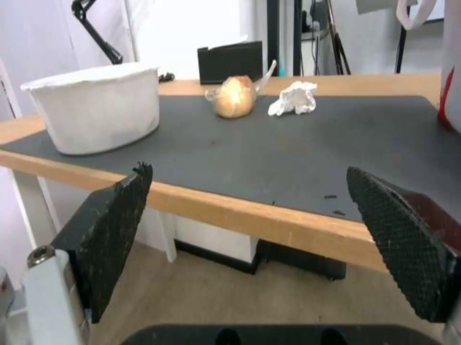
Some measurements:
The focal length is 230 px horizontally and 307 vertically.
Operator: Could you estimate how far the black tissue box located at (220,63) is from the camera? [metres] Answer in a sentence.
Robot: The distance between the lens and the black tissue box located at (220,63) is 0.841 m.
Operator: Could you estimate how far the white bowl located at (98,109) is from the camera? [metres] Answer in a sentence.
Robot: The distance between the lens and the white bowl located at (98,109) is 0.369 m.
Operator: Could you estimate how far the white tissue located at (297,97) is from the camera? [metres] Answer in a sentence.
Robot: The distance between the lens and the white tissue located at (297,97) is 0.455 m.
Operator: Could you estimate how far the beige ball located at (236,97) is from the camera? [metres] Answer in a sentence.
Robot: The distance between the lens and the beige ball located at (236,97) is 0.467 m.
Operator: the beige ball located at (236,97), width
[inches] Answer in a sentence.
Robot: Measured across, the beige ball located at (236,97) comes to 3.3 in.
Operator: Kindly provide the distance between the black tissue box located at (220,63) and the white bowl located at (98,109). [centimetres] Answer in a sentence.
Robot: The vector from the black tissue box located at (220,63) to the white bowl located at (98,109) has a length of 54.8 cm.
